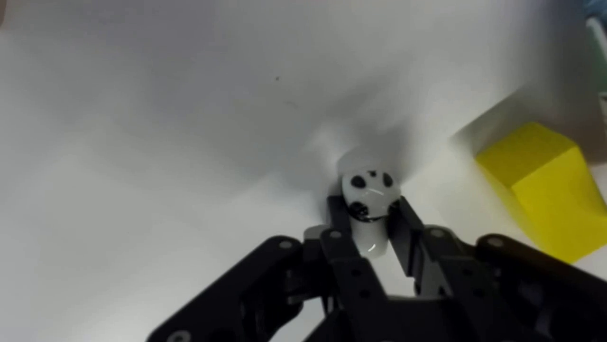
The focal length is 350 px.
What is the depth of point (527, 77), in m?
0.150
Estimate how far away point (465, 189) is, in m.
0.177
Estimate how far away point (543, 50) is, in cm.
14.4
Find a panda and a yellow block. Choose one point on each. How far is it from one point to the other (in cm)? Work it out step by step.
Panda: at (372, 190), depth ~ 15.5 cm
Yellow block: at (550, 190), depth ~ 14.6 cm
Gap in the image plane ~ 7.3 cm
Depth gap = 15.5 - 14.6 = 0.9 cm
Distance = sqrt(gap in the image plane**2 + depth gap**2) = sqrt(7.3**2 + 0.9**2) = 7.4 cm
